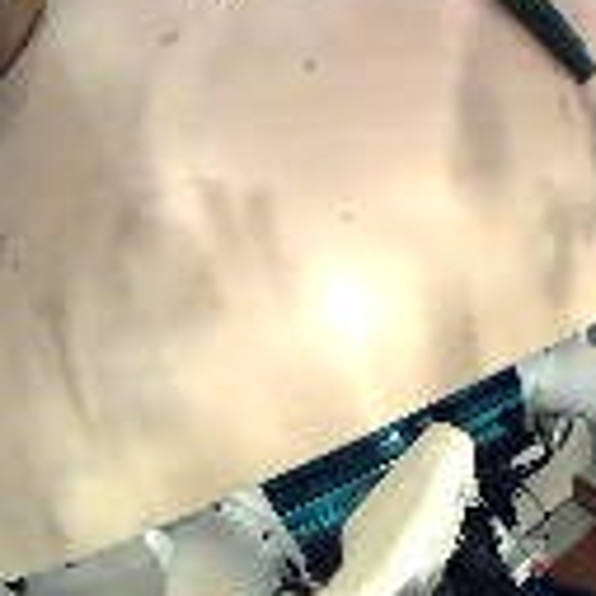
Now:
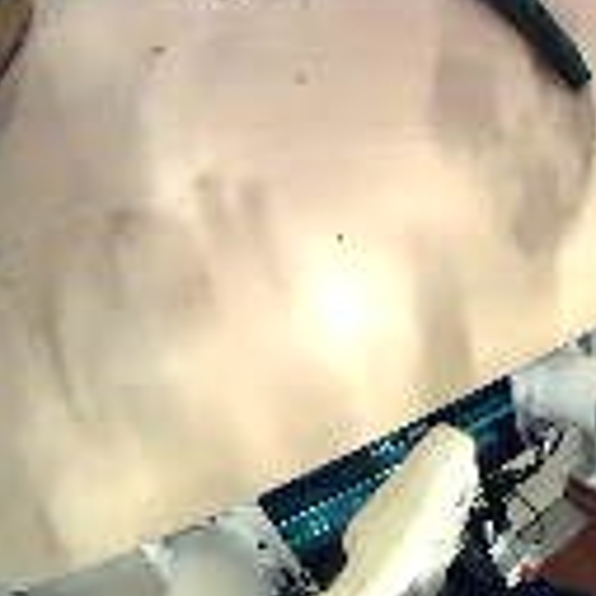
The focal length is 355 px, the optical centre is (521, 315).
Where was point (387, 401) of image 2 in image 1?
[392, 393]
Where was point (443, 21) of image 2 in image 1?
[448, 16]
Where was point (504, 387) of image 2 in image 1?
[510, 377]
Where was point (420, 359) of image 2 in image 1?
[425, 353]
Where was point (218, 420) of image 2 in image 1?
[225, 408]
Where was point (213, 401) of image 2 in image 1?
[220, 389]
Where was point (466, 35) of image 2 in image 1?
[471, 29]
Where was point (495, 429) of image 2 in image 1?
[502, 422]
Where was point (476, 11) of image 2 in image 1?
[480, 6]
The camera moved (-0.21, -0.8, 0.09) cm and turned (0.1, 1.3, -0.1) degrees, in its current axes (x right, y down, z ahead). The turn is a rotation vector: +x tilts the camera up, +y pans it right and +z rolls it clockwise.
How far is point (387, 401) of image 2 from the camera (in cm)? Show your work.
Same point in image 1: (392, 393)
Lens distortion: too large to triangulate
Depth by eye ≈ 30.5 cm
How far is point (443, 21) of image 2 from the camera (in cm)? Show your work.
Same point in image 1: (448, 16)
Lens distortion: too large to triangulate
Depth by eye ≈ 27.1 cm
